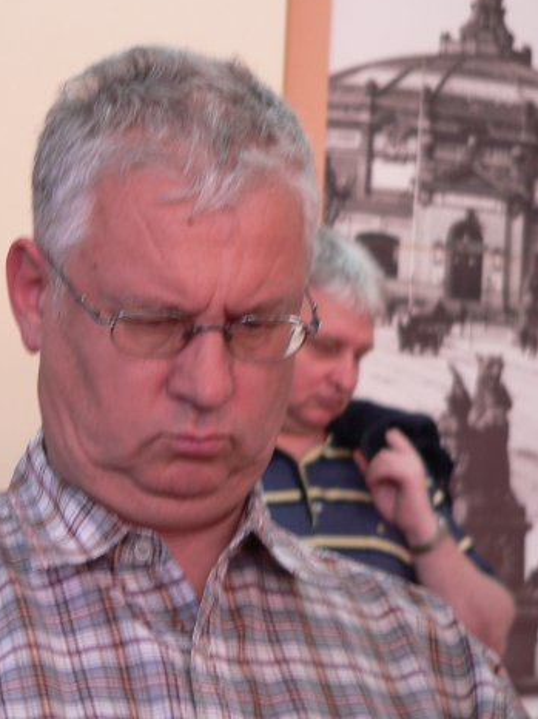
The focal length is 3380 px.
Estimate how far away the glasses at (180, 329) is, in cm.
208.0
